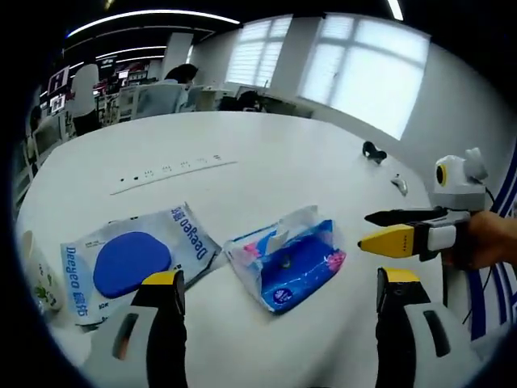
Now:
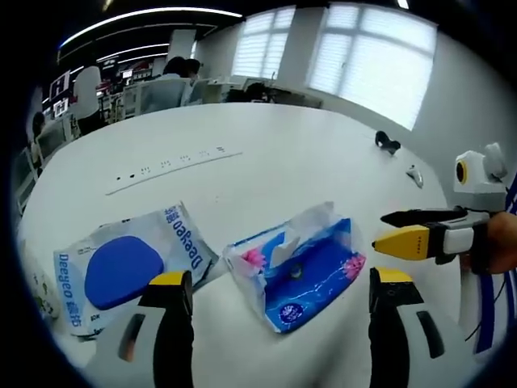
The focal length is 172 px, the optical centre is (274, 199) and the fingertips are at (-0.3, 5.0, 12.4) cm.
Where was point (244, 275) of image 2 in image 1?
[242, 265]
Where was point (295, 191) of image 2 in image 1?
[284, 196]
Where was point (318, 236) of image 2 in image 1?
[304, 233]
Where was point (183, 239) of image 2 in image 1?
[190, 235]
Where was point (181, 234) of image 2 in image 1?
[187, 230]
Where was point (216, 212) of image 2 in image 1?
[217, 213]
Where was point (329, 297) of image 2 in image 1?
[315, 285]
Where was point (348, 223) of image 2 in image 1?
[330, 224]
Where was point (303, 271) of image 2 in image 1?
[291, 262]
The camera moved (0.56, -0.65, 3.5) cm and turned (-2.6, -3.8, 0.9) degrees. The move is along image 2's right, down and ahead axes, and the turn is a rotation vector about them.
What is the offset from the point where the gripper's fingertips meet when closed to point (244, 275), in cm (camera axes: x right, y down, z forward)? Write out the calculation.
Same point in image 1: (242, 265)
Lens distortion: too large to triangulate
Depth by eye ≈ 13.9 cm
Right of the camera ≈ -2.7 cm
Down from the camera ≈ 6.7 cm
From the fingertips = (right, down, depth) − fingertips = (-2.7, 6.7, 13.9) − (-0.3, 5.0, 12.4) = (-2.4, 1.7, 1.5) cm
Between the fingers? maybe
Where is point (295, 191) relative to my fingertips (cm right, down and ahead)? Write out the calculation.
Same point in image 1: (284, 196)
Lens distortion: small
With the camera's turn undone = (284, 196) rotated by (2.6, 3.8, -0.9) degrees = (295, 188)
Disparity in y = 188 − 191 = -3 px, too small to triangulate
Depth by eye ≈ 28.6 cm
Right of the camera ≈ 3.4 cm
Down from the camera ≈ -1.2 cm
From the fingertips = (right, down, depth) − fingertips = (3.4, -1.2, 28.6) − (-0.3, 5.0, 12.4) = (3.7, -6.2, 16.2) cm
Between the fingers? no
